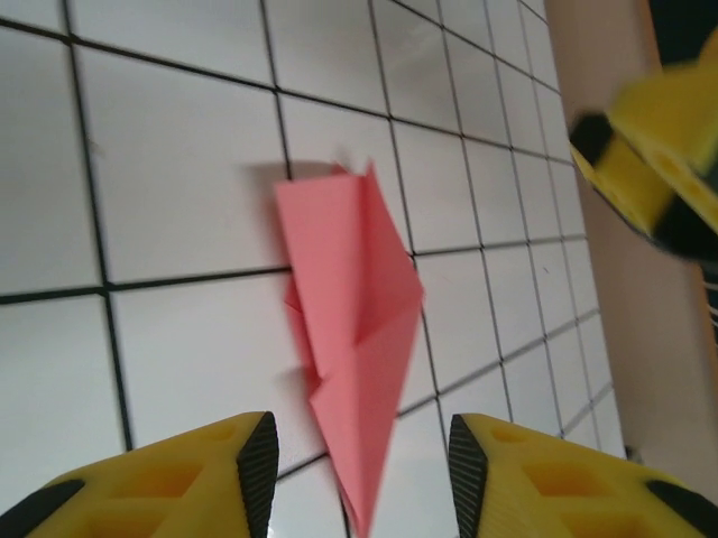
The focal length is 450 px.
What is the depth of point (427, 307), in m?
0.318
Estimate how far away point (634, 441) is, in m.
0.624
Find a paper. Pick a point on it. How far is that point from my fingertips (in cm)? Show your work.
Where the fingertips would meet: at (363, 433), depth ≈ 9.4 cm
Paper: at (355, 294), depth ≈ 26.1 cm
Ahead = object depth − fingertip depth = 26.1 − 9.4 = 16.7 cm
Right of the fingertips ≈ -0.2 cm
Down from the fingertips ≈ -2.1 cm
Straight-line distance = √(ahead² + right² + down²) = √(16.7² + (-0.2)² + (-2.1)²) = 16.8 cm
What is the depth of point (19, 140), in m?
0.158
